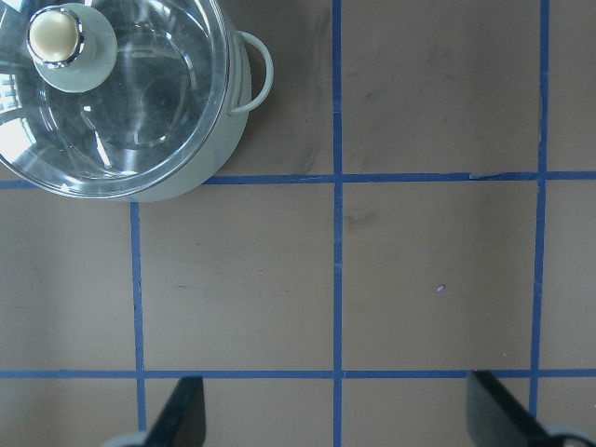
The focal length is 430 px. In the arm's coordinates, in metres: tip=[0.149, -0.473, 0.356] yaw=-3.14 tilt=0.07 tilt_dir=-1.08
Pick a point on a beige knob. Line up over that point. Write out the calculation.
Beige knob: at (52, 32)
Where the gripper would land: (321, 264)
Offset right in the picture ≈ -0.195 m
Offset up in the picture ≈ 0.195 m
Picture right, in the arm's axes = (cos(yaw), sin(yaw)) = (cos(-3.14), sin(-3.14)) = (-1.000, -0.002)
Picture up, in the arm's axes = (-sin(yaw), cos(yaw)) = (0.002, -1.000)
Move = offset right × picture right + offset up × picture up = -0.195 × (-1.000, -0.002) + 0.195 × (0.002, -1.000) = (0.195, -0.195) m
Target = tip + move = (0.149, -0.473) + (0.195, -0.195) = (0.344, -0.668) m
Distance to move = √(0.195² + (-0.195)²) = 0.276 m
Lined up before moving (within 0.02 m)? 0.276 ≥ 0.02, so no
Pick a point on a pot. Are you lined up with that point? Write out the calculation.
Pot: at (91, 111)
Where the gripper would land: (321, 264)
Offset right in the picture ≈ -0.227 m
Offset up in the picture ≈ 0.165 m
Picture right, in the arm's axes = (cos(yaw), sin(yaw)) = (cos(-3.14), sin(-3.14)) = (-1.000, -0.002)
Picture up, in the arm's axes = (-sin(yaw), cos(yaw)) = (0.002, -1.000)
Move = offset right × picture right + offset up × picture up = -0.227 × (-1.000, -0.002) + 0.165 × (0.002, -1.000) = (0.227, -0.165) m
Target = tip + move = (0.149, -0.473) + (0.227, -0.165) = (0.376, -0.638) m
Distance to move = √(0.227² + (-0.165)²) = 0.281 m
Lined up (within 0.02 m)? 0.281 ≥ 0.02, so no
